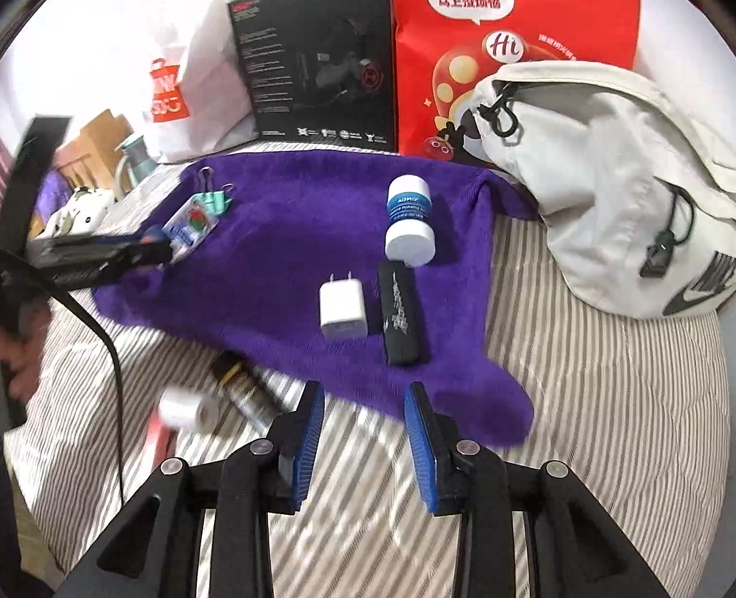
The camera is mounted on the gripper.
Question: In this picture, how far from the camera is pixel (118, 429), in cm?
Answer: around 16 cm

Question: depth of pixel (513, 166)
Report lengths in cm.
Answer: around 18 cm

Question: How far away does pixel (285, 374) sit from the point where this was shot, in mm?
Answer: around 184 mm

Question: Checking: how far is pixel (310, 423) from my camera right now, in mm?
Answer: around 86 mm

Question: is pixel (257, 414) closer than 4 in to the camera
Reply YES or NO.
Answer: NO

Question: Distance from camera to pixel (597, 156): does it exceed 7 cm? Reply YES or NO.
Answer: YES

